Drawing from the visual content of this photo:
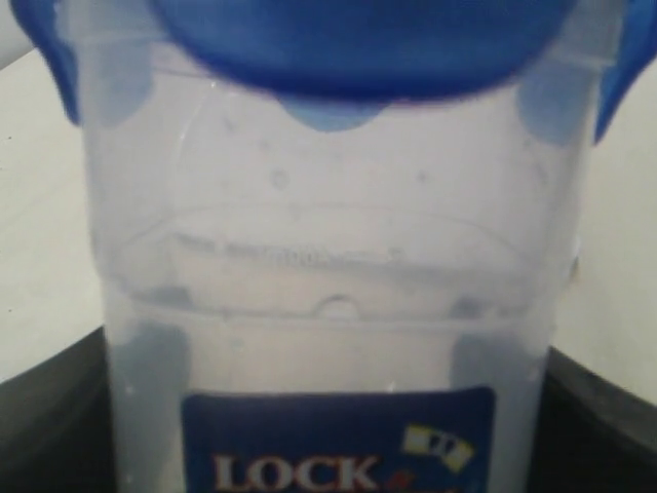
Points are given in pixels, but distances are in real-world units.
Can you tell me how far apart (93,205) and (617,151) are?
1.022 ft

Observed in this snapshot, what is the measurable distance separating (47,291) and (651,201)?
31.1 centimetres

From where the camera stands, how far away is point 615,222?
255 millimetres

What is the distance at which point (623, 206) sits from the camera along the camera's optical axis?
0.863 ft

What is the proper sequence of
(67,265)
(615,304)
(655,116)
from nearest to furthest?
(615,304) < (67,265) < (655,116)

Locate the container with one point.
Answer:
(329, 298)

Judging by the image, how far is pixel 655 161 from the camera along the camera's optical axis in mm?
288

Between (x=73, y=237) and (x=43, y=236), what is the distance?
1.8 centimetres

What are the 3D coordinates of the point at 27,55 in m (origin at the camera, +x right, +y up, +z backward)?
(-0.285, 0.159, -0.486)

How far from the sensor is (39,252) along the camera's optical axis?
0.28 m

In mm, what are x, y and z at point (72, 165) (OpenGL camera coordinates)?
(-169, 38, -339)

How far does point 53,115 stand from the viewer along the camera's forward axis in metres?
0.39

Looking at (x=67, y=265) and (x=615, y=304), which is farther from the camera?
(x=67, y=265)

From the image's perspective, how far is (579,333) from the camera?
0.21 meters

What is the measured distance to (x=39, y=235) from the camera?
28.9 centimetres

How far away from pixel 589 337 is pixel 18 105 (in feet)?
1.42

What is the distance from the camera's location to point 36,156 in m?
0.35

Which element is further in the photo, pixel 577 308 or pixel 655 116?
pixel 655 116
